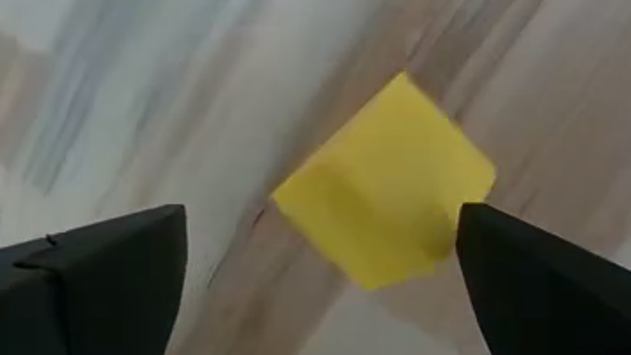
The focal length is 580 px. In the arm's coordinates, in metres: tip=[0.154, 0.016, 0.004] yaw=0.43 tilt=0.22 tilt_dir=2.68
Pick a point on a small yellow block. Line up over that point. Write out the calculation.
Small yellow block: pixel (373, 197)
Where the gripper would land: (324, 222)
Gap right in the image ≈ 0.010 m
Gap up in the image ≈ 0.005 m
Image right, in the arm's axes = (cos(yaw), sin(yaw)) = (cos(0.43), sin(0.43)) = (0.909, 0.417)
Image up, in the arm's axes = (-sin(yaw), cos(yaw)) = (-0.417, 0.909)
Move = gap right · image right + gap up · image up = 0.010 · (0.909, 0.417) + 0.005 · (-0.417, 0.909) = (0.007, 0.009) m
Target = tip + move = (0.154, 0.016) + (0.007, 0.009) = (0.161, 0.025) m
Length of the move = √(0.007² + 0.009²) = 0.011 m
Lined up already (within 0.02 m)? 0.011 < 0.02, so yes
